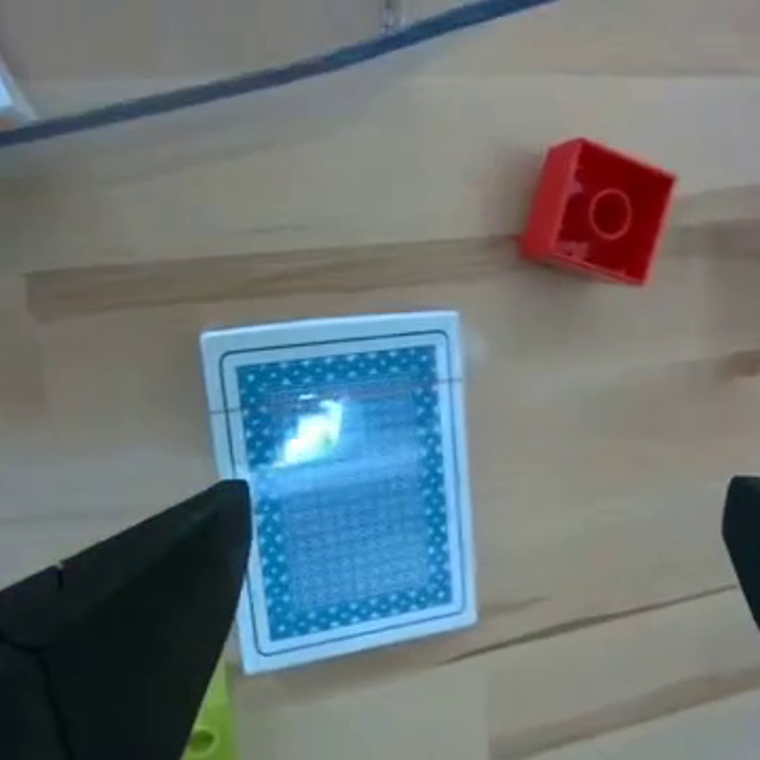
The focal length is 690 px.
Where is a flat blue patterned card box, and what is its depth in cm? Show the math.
Pixel: (345, 486)
Endpoints: (328, 318), (367, 650)
Size in the image = sqrt((367 - 328)^2 + (650 - 318)^2) = 334 px
Real size: about 9.1 cm
Distance from the camera = focal length * real size / size in the image = 690 * 9.1 / 334 = 18.8 cm
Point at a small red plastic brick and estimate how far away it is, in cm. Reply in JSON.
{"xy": [596, 210], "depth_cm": 19.0}
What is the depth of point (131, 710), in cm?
7.2
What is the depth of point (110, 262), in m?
0.171
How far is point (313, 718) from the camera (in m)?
0.207
